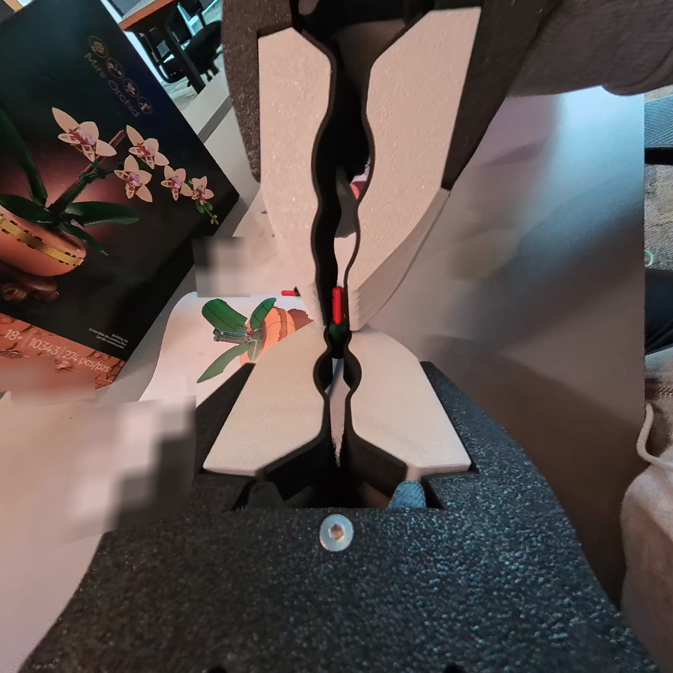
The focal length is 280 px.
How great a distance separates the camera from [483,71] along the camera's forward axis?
73mm

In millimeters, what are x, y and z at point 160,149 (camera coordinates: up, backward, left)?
(180, -272, 170)

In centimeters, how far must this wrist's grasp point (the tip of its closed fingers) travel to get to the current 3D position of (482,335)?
9.5

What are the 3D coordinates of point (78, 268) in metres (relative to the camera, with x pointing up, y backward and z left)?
(0.058, -0.239, 0.219)

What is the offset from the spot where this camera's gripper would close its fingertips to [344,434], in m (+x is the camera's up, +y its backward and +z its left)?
(-0.068, -0.028, -0.005)

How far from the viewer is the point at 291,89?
0.291ft

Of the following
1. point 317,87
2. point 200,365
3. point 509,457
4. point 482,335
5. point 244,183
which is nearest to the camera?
point 509,457

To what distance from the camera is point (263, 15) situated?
3.39 inches

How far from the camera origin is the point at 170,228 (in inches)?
11.67

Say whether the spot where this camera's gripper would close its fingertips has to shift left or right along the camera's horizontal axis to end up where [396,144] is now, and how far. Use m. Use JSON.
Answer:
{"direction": "right", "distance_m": 0.017}

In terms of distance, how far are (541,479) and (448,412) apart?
0.077ft

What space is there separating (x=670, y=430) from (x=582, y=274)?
91mm

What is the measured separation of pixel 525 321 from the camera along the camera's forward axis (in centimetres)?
16.9

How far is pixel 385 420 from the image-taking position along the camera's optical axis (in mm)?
75

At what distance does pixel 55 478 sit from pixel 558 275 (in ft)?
1.379

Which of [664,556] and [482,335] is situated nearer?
[664,556]

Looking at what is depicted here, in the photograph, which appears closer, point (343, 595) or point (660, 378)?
point (343, 595)

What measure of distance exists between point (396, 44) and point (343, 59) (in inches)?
1.14

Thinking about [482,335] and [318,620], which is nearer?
[318,620]

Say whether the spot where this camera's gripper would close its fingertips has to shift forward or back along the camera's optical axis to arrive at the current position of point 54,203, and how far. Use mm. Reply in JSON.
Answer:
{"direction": "forward", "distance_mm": 74}

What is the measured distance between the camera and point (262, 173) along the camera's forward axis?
9.8cm

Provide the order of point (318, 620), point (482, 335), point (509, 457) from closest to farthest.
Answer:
point (318, 620) < point (509, 457) < point (482, 335)

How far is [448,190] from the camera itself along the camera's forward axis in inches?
3.30

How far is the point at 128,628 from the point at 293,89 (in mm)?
129

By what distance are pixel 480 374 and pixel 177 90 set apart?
16.230 ft

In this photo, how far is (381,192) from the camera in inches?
3.45

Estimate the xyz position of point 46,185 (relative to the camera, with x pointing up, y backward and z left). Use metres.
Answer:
(0.113, -0.213, 0.218)
